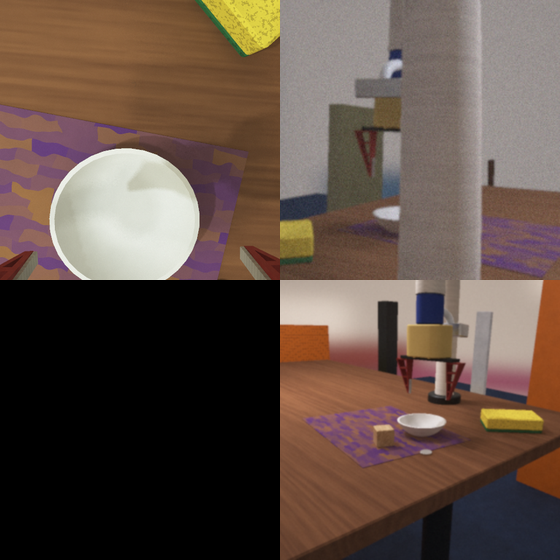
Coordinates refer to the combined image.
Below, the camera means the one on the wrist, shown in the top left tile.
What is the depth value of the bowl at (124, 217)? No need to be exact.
About 18 cm
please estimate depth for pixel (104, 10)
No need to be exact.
About 17 cm
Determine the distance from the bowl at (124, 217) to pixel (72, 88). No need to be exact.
About 10 cm
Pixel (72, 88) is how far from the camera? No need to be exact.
About 17 cm
